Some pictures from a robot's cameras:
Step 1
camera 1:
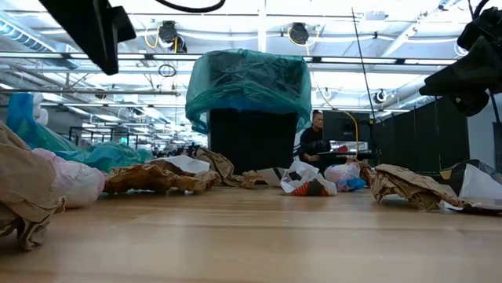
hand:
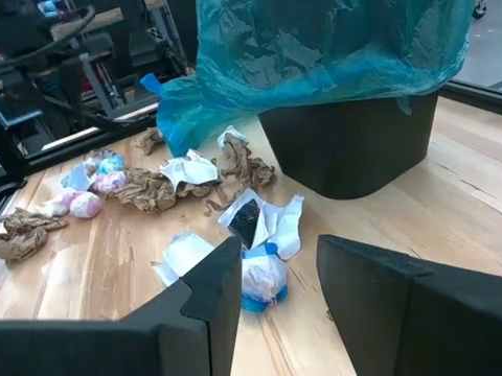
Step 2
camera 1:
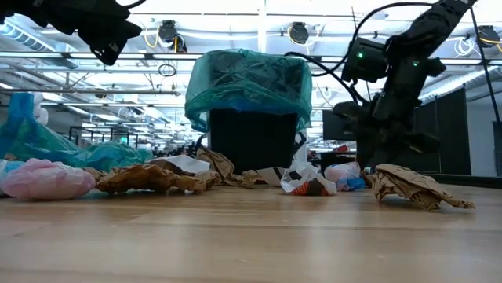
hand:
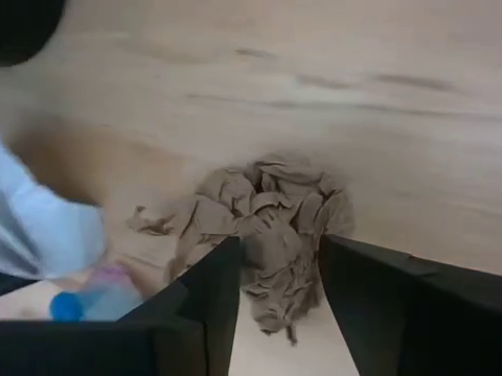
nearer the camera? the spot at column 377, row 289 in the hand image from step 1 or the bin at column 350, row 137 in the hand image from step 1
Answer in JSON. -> {"result": "spot at column 377, row 289 in the hand image from step 1"}
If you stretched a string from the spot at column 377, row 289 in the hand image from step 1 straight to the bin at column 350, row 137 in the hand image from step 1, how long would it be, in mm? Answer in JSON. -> {"result_mm": 257}
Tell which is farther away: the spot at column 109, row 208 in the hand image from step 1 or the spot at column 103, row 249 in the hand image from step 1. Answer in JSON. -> {"result": "spot at column 109, row 208 in the hand image from step 1"}
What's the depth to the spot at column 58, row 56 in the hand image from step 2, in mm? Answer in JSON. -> {"result_mm": 151}
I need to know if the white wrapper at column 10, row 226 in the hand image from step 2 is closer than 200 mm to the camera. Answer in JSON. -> {"result": true}
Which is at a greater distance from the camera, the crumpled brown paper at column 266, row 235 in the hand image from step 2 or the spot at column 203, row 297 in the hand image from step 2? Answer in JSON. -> {"result": "crumpled brown paper at column 266, row 235 in the hand image from step 2"}
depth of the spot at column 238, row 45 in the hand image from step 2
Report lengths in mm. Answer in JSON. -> {"result_mm": 122}
